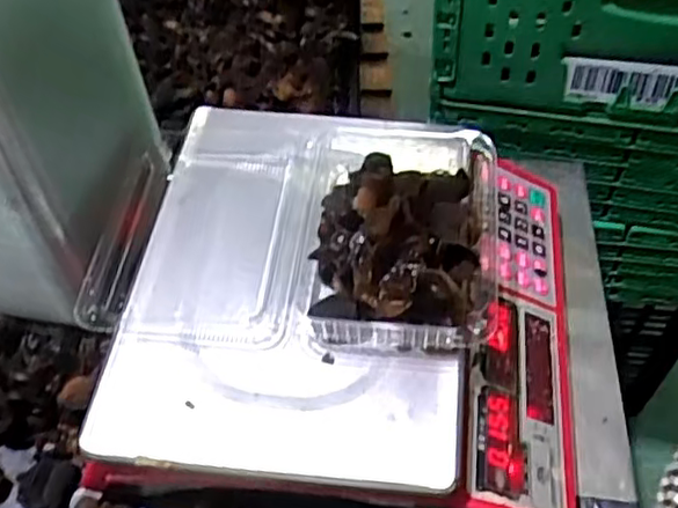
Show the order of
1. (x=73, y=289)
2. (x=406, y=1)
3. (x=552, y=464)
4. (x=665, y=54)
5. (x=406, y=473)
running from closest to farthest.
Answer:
(x=406, y=473) → (x=552, y=464) → (x=73, y=289) → (x=665, y=54) → (x=406, y=1)

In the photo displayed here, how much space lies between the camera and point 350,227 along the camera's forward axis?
0.486 metres

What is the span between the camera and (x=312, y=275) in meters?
0.501

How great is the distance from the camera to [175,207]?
55.3 cm

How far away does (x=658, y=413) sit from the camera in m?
1.470

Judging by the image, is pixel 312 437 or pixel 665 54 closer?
pixel 312 437

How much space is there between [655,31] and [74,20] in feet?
1.490

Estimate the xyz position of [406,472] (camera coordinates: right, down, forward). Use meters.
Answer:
(0.039, 0.128, 0.428)

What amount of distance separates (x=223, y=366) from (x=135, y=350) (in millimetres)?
59

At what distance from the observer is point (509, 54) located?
65.0 cm

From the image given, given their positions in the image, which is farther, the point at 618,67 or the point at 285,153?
the point at 618,67

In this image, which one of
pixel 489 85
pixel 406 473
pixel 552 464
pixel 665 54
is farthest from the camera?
pixel 489 85

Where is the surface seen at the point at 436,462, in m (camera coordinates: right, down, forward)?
(0.057, 0.123, 0.429)

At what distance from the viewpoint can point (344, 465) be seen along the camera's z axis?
43.3cm

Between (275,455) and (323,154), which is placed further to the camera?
(323,154)

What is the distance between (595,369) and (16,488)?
17.35 inches

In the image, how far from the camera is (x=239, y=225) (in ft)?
1.757

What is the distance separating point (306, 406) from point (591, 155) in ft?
1.388

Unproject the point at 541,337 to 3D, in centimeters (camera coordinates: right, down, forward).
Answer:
(15.1, 6.2, 54.0)

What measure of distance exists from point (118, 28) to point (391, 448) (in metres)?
0.362

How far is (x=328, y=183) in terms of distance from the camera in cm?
56.4

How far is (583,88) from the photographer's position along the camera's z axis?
0.659m

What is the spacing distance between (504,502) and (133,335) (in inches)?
10.20
